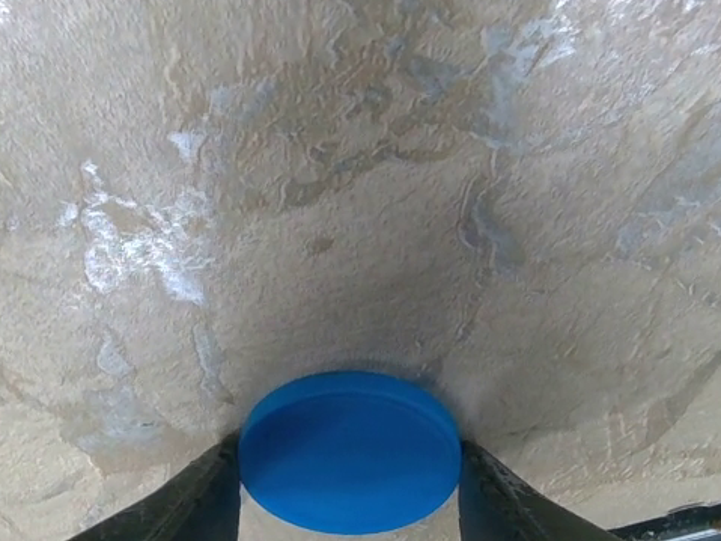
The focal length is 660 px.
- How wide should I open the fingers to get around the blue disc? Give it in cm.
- Just about 4.7 cm.
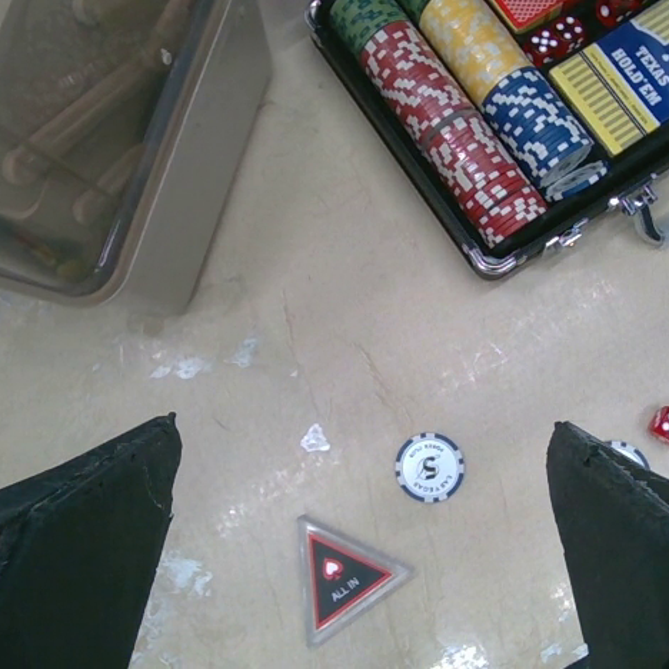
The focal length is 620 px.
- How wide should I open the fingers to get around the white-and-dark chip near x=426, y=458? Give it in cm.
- Just about 3.9 cm.
